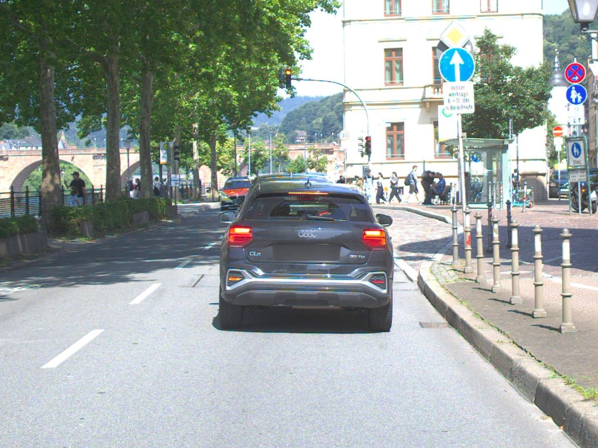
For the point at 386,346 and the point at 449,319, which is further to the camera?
the point at 449,319

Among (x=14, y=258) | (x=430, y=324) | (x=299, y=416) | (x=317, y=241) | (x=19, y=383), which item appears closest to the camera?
(x=299, y=416)

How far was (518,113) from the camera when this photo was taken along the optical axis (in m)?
54.9

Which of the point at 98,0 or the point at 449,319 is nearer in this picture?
the point at 449,319

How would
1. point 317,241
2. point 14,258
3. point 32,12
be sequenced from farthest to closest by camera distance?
point 32,12 → point 14,258 → point 317,241

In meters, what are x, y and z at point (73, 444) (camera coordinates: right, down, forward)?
(-1.32, 1.28, 8.44)

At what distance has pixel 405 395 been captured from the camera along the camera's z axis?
1042 cm

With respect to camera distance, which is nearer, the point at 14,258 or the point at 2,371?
the point at 2,371

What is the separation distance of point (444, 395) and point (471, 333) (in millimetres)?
4235

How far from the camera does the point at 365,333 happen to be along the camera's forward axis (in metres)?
14.7

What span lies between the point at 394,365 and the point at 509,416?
2706 millimetres

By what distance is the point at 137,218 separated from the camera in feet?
155

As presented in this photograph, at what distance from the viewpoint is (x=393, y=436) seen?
29.2 feet

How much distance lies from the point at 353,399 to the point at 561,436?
191cm

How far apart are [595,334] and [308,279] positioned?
9.43 ft

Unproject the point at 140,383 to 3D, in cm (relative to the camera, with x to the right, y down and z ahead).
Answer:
(-121, 121, 1107)

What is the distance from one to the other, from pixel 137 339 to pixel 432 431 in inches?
216

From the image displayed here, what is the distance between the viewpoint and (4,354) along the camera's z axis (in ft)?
43.2

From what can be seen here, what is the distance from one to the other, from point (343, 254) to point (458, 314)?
9.23ft

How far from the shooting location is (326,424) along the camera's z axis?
924 cm

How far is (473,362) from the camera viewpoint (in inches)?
490

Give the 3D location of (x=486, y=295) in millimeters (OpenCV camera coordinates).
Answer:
(2220, 843, 17024)

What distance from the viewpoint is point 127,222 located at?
44420 mm
